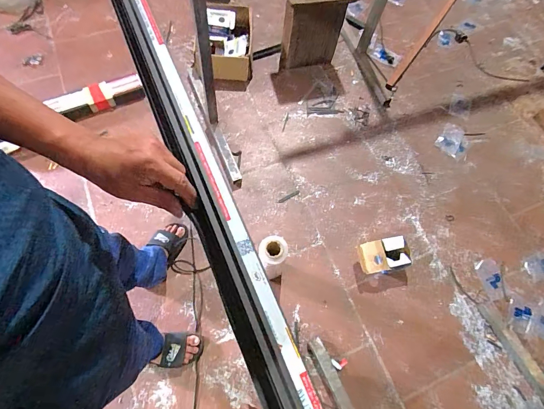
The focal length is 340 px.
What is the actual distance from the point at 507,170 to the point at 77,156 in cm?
176.9

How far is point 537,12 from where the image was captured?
2.07 m

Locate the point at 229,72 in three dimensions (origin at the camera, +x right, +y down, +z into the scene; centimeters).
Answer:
(-20.0, -61.4, 159.3)

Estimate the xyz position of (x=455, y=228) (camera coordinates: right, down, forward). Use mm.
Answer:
(768, 99, 1428)

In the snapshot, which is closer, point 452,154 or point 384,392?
point 384,392

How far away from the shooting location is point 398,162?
1535 millimetres

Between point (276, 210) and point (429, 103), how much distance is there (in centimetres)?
97.1

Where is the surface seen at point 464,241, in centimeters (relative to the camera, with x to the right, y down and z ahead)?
(79.3, 15.1, 140.4)

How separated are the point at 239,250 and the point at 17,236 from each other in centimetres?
21.1

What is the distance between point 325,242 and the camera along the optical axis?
136.3cm

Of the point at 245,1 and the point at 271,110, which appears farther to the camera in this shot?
the point at 245,1

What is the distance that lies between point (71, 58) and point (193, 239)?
1232 millimetres

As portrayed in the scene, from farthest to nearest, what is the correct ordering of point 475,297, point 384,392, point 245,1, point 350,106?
1. point 245,1
2. point 350,106
3. point 475,297
4. point 384,392

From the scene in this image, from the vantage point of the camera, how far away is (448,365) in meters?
1.20

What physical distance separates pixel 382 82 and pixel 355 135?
1.140ft

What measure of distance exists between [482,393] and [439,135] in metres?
1.05

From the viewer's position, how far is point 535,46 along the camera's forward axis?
1948 mm

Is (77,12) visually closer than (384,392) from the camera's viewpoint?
No

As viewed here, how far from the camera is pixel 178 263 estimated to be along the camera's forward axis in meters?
1.28

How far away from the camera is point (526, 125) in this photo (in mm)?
1678

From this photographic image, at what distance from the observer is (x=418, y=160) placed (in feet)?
5.08

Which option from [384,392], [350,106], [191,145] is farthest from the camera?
[350,106]

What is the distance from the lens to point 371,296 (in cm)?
128.3
